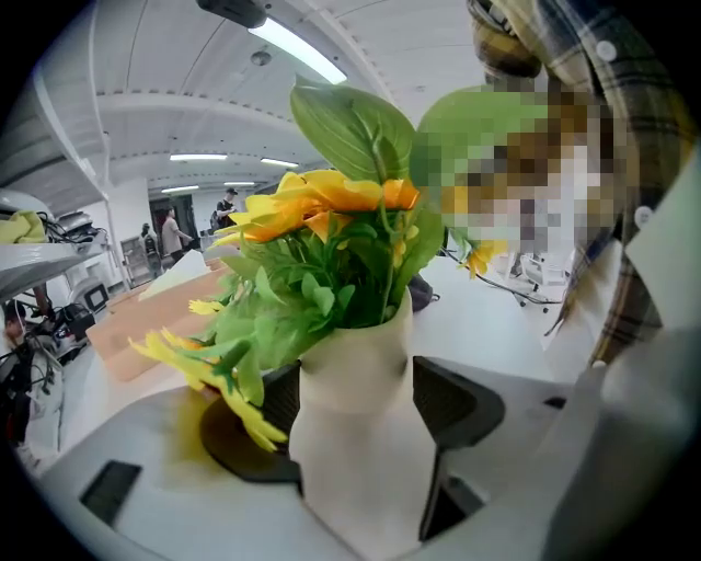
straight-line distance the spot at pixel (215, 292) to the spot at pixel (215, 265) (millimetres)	116
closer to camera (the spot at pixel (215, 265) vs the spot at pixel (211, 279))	spot at pixel (211, 279)
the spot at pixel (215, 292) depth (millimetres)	185
